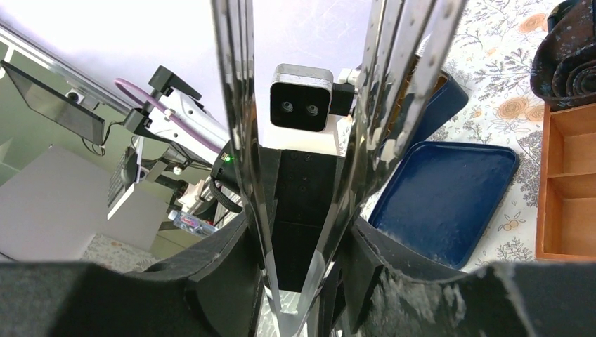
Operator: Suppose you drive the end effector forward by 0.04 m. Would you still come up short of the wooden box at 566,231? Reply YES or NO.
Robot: YES
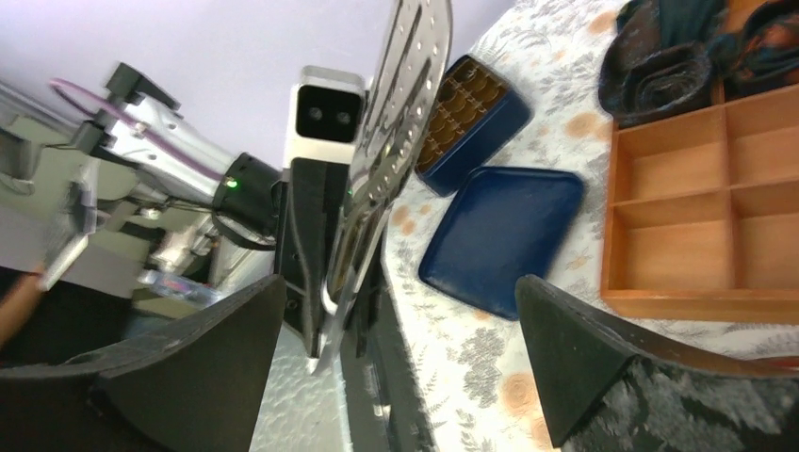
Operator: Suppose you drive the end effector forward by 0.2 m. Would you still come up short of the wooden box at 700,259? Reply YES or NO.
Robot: NO
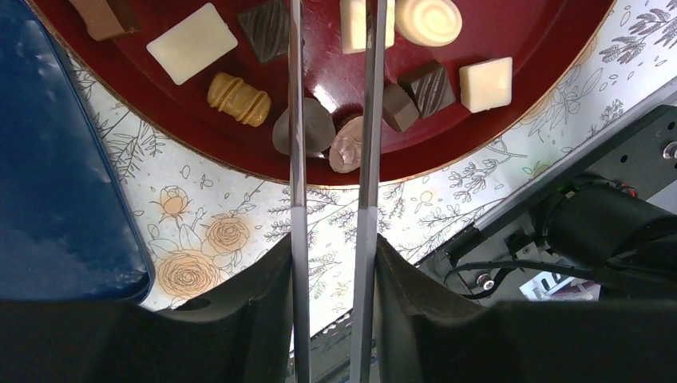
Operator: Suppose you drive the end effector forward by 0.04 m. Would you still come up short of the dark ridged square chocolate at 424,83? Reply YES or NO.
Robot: YES
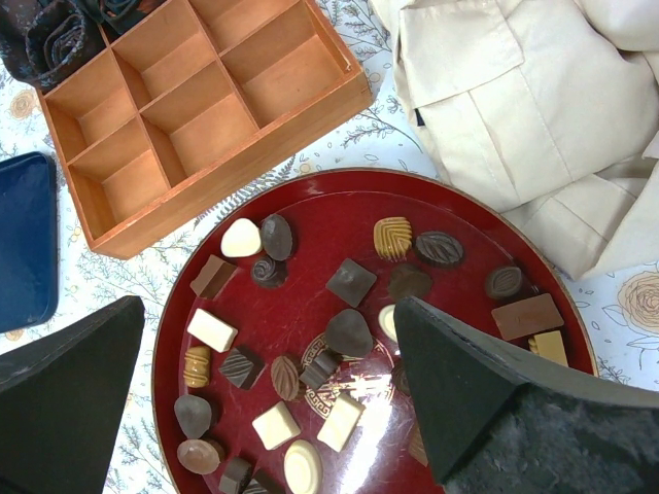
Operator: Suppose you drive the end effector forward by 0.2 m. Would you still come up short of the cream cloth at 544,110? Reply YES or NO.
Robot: NO
